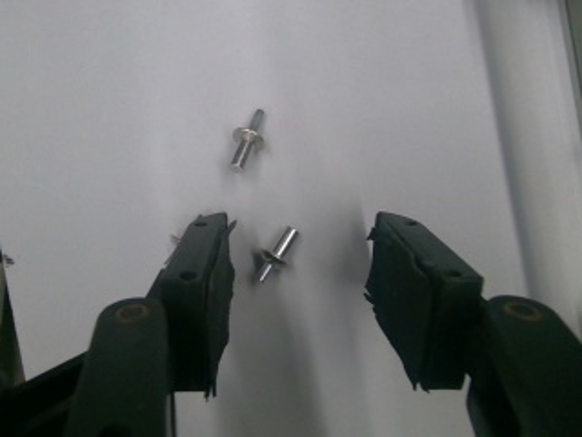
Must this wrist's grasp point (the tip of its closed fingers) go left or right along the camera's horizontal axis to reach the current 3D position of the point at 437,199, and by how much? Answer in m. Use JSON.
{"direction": "right", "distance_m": 0.039}

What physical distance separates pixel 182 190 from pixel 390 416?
0.088m

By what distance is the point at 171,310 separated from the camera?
6.5 cm

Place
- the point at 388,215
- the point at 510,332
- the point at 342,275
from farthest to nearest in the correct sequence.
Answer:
the point at 342,275
the point at 388,215
the point at 510,332

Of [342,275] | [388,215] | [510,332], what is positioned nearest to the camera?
[510,332]

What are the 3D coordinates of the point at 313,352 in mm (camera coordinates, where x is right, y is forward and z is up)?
(6, 113, -38)

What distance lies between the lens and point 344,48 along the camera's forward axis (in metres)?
0.111

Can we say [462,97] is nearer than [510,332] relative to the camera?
No

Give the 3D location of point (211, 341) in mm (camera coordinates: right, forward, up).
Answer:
(-14, 69, -22)

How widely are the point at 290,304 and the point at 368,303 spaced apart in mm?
22

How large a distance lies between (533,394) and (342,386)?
0.239ft

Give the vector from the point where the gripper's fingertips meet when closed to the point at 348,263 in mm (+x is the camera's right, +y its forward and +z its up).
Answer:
(14, 0, -6)

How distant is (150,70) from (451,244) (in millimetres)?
98

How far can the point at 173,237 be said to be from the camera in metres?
0.109

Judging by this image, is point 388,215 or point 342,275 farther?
point 342,275

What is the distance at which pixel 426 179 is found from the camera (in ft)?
0.374

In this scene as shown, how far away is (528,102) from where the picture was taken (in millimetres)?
116

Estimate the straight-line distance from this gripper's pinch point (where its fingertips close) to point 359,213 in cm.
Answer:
1.9

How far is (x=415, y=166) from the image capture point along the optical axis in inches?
4.48

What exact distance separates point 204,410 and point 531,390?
0.089 meters

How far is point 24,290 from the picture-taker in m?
0.107

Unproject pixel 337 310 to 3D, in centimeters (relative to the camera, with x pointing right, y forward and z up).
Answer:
(1.3, 11.3, -2.6)

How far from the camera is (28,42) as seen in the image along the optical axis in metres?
0.105

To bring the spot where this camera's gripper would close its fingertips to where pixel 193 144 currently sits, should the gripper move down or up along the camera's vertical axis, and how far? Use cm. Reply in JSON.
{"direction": "up", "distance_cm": 2.7}

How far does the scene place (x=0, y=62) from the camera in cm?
10.4

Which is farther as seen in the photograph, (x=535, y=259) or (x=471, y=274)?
(x=535, y=259)
